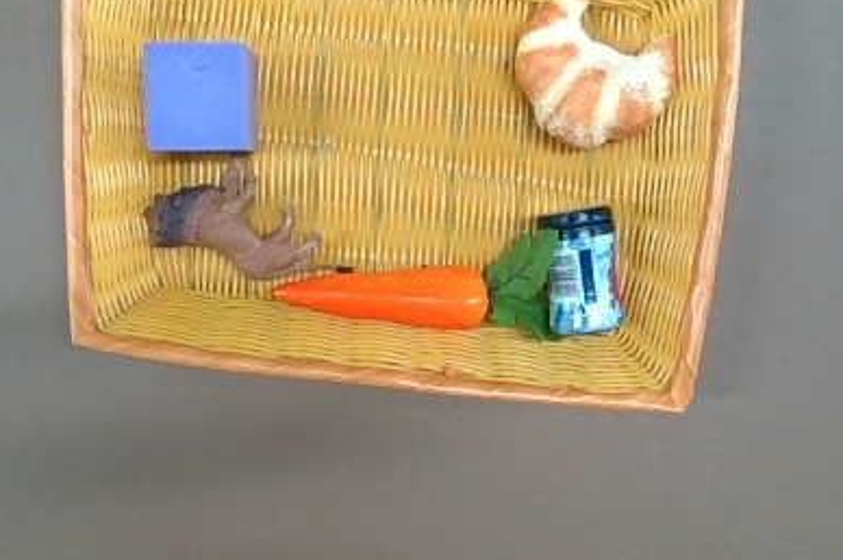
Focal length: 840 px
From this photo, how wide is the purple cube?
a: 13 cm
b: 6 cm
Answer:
b
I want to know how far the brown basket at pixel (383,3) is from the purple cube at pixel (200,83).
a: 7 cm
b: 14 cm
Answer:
b
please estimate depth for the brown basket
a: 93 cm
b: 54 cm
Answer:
b
